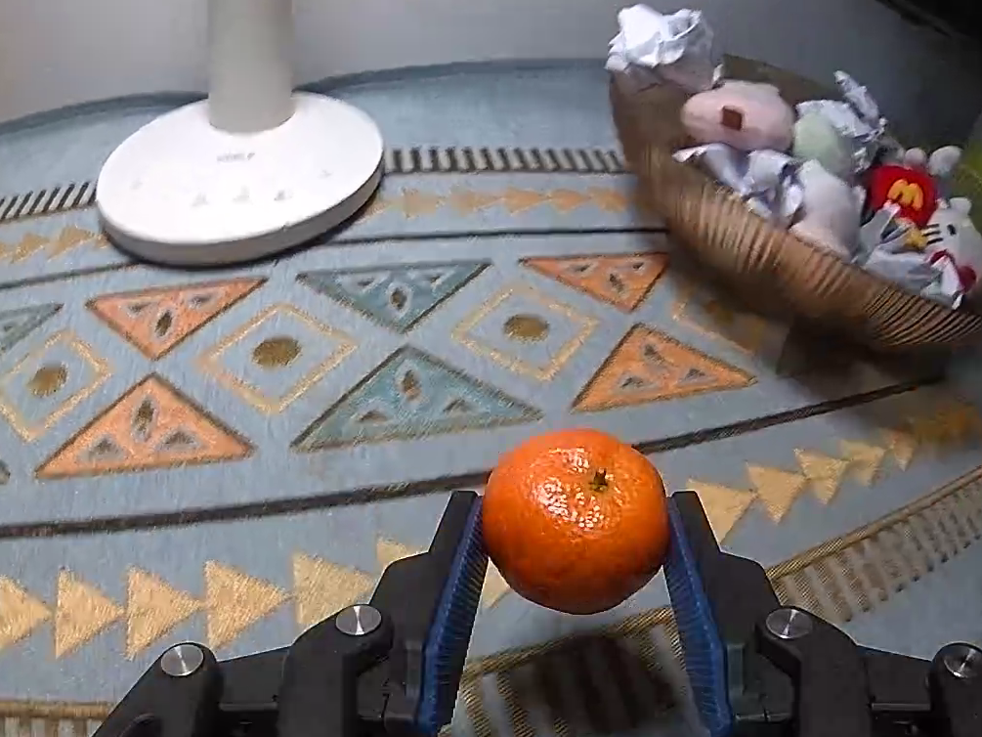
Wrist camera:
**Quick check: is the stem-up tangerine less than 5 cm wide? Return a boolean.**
True

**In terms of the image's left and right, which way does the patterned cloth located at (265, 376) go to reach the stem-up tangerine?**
Right

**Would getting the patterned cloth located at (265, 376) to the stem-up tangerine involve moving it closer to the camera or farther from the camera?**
Closer

